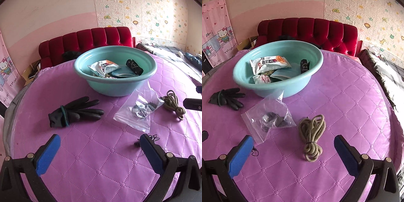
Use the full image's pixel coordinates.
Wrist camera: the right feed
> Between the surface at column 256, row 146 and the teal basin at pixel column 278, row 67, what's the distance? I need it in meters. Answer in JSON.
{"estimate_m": 0.25}
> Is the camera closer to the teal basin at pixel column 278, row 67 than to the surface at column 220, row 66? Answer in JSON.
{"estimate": true}
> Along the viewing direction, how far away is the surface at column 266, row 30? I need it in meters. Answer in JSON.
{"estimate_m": 0.94}
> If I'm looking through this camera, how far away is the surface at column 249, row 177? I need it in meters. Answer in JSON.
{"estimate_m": 0.15}
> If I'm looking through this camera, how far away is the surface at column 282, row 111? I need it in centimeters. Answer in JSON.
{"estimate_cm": 21}
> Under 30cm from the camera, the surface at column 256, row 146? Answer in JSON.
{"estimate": true}
